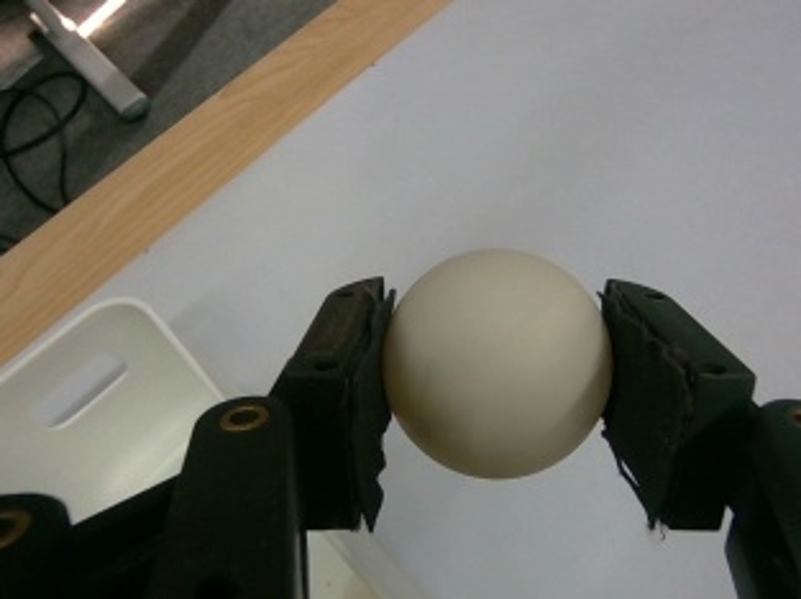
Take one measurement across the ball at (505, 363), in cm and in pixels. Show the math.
Real span ~ 3.8 cm
Edge pixels: (385, 363), (610, 363)
Span in pixels = 610 - 385 = 225 px
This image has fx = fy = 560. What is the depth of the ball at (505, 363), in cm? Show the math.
Depth = focal length * real span / span in pixels = 560 * 3.8 / 225 = 9.5 cm
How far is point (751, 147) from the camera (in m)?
0.34
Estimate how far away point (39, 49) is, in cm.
142.3
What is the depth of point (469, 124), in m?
0.37
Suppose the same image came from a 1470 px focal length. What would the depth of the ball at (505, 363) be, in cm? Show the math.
Depth = focal length * real span / span in pixels = 1470 * 3.8 / 225 = 24.8 cm
